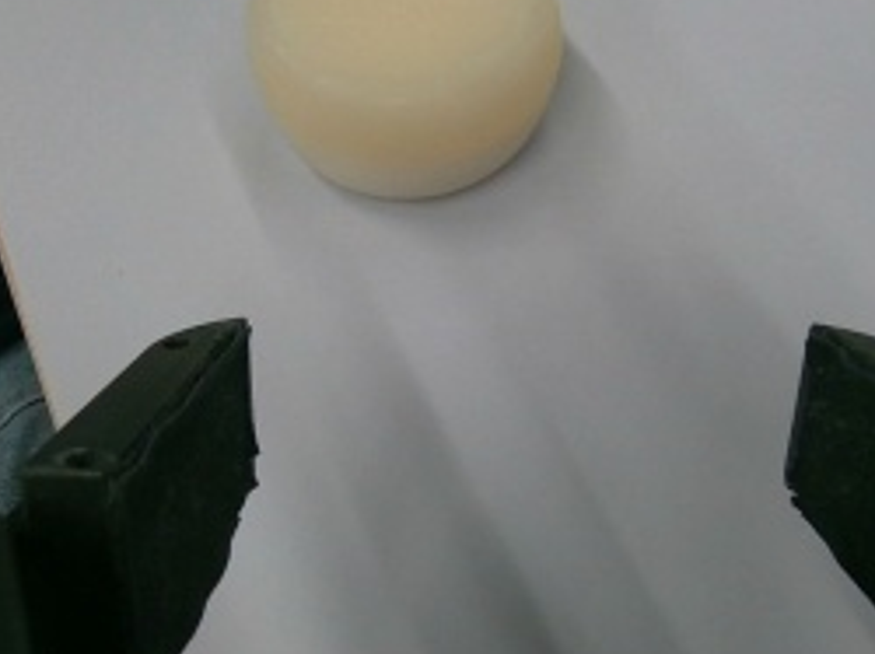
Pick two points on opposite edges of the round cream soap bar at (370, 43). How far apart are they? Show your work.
Real size ≈ 6.3 cm
Edges: (250, 43), (561, 43)
Size in the image = 561 - 250 = 311 px
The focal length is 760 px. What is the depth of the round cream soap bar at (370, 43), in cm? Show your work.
Distance = focal length · real size / size in the image = 760 · 6.3 / 311 = 15.4 cm
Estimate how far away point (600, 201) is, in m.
0.169
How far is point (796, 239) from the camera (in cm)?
16.2
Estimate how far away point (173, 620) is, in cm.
7.2
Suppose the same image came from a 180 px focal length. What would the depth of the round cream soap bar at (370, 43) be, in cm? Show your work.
Distance = focal length · real size / size in the image = 180 · 6.3 / 311 = 3.6 cm
